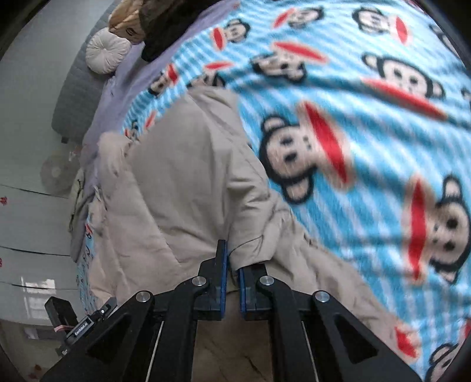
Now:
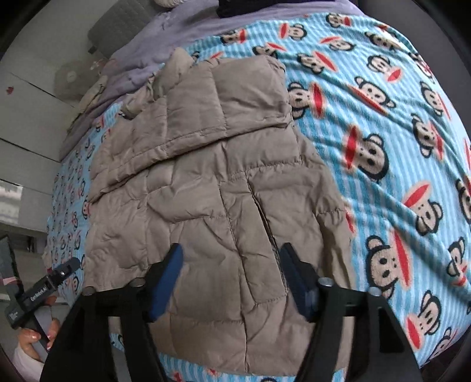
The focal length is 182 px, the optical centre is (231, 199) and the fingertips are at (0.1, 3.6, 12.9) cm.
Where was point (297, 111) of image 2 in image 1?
[297, 185]
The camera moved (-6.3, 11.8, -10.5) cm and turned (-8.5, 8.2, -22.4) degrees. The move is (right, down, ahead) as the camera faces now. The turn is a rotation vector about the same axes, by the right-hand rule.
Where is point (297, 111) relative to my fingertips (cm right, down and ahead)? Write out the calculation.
In image 1: (297, 185)
Lens distortion: too large to triangulate
Depth by eye ≈ 23.4 cm
Right of the camera ≈ 9.8 cm
Down from the camera ≈ -13.1 cm
From the fingertips = (right, down, depth) - fingertips = (9.8, -13.1, 23.4) - (0.1, 3.6, 12.9) = (9.7, -16.7, 10.5) cm
Between the fingers? no
